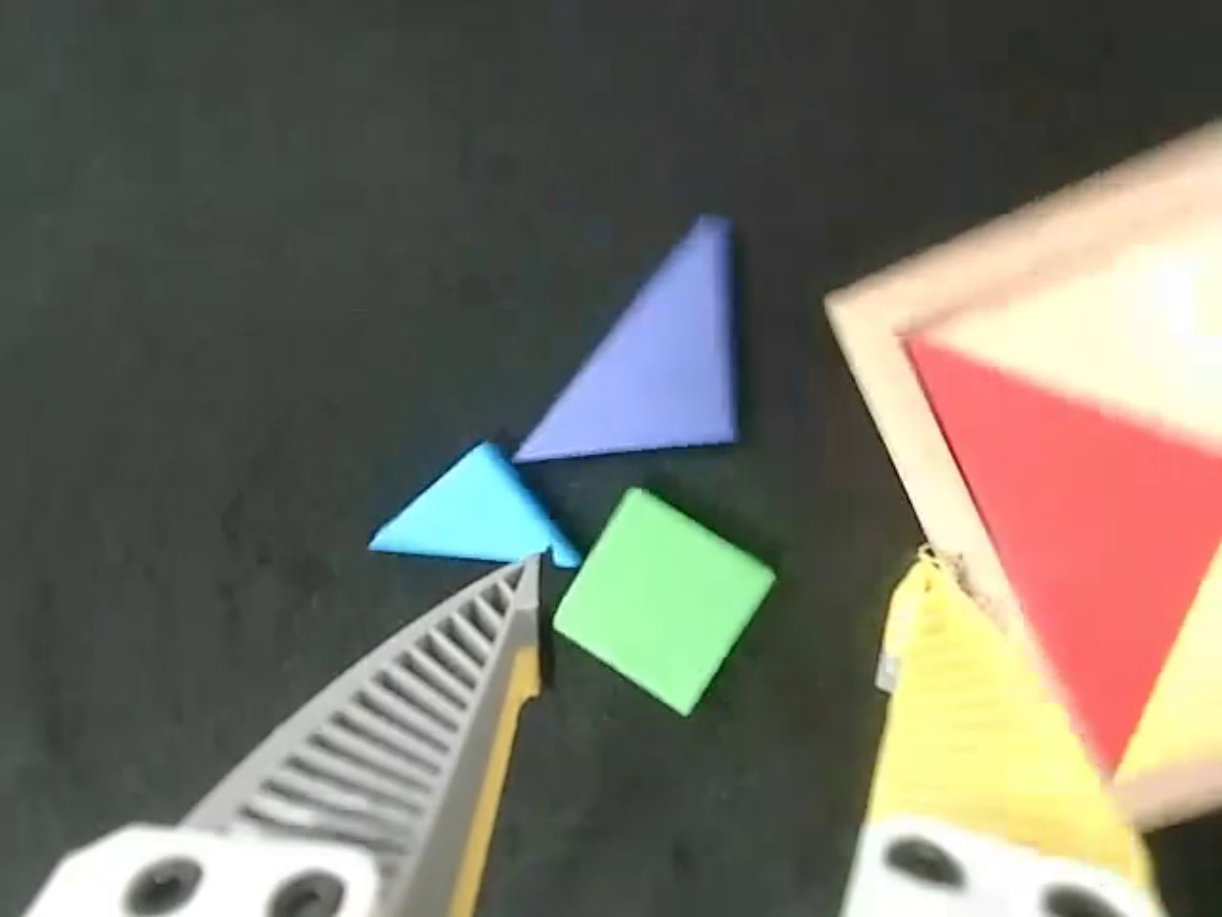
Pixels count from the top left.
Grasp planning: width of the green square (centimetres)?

3.4

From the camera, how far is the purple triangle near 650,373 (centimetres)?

17.9

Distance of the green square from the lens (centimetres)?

17.8

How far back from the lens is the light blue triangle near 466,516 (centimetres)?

18.5

